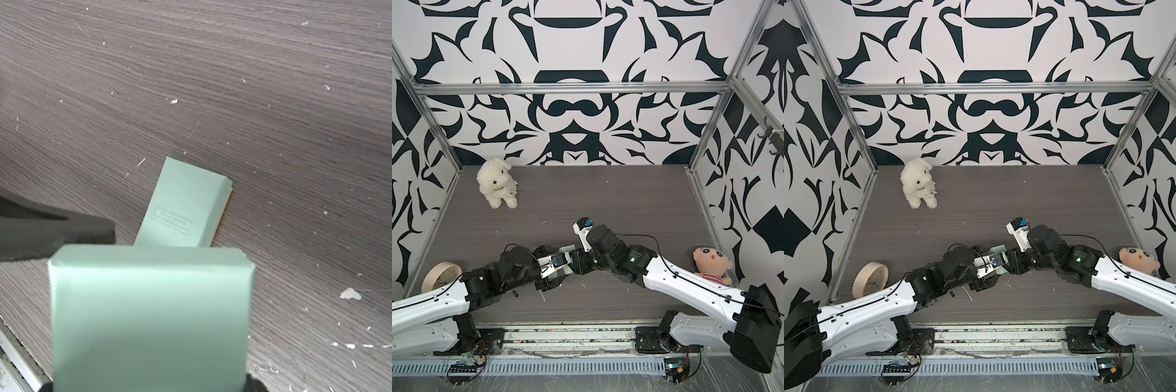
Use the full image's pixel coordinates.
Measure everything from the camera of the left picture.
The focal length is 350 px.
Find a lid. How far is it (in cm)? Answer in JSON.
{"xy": [147, 314], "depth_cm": 8.1}
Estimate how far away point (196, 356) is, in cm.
8.1
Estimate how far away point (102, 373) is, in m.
0.082
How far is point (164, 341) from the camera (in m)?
0.081
